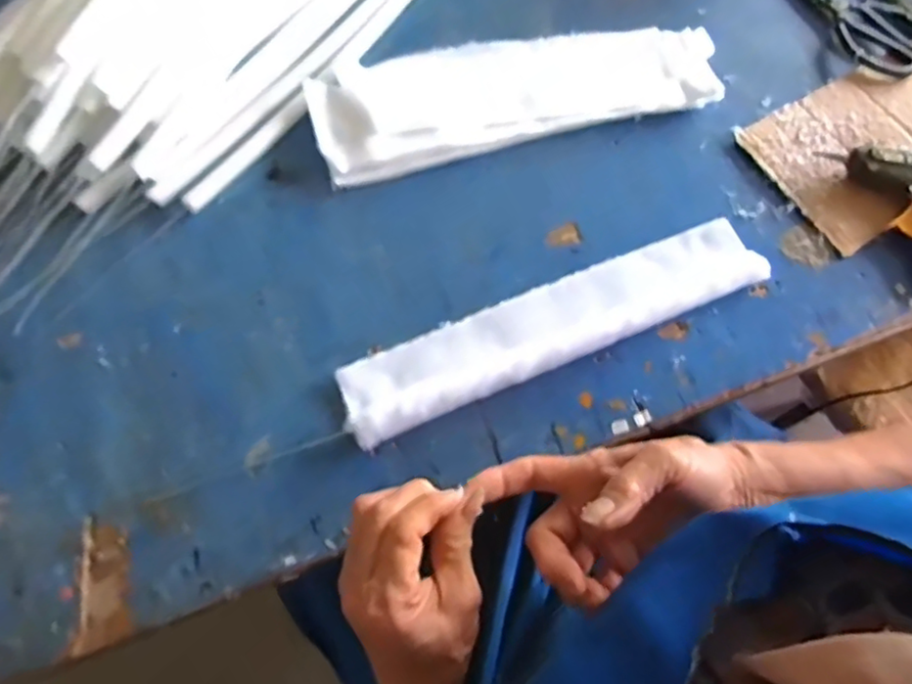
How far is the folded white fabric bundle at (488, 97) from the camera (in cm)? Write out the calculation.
Endpoints: (314, 134), (713, 41)
Real size ≈ 37.9 cm
Apparent size = sqrt((713 - 314)^2 + (134 - 41)^2) = 410 px
Focal length ≈ 630 px
Distance from the camera = focal length * real size / apparent size = 630 * 37.9 / 410 = 58.2 cm
